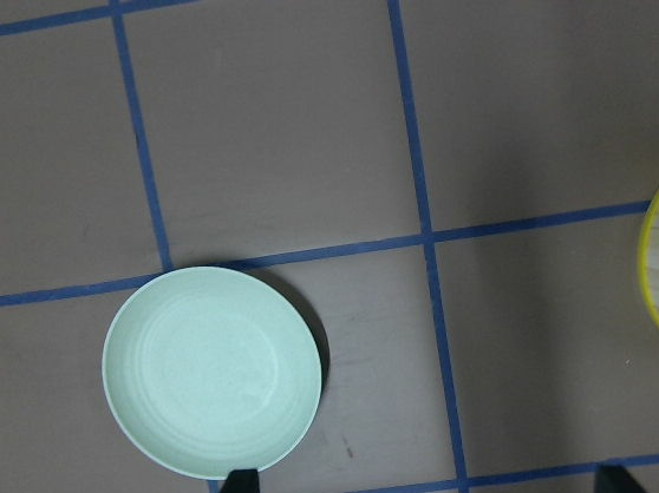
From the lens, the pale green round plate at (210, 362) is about twenty inches away.
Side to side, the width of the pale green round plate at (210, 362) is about eight inches.
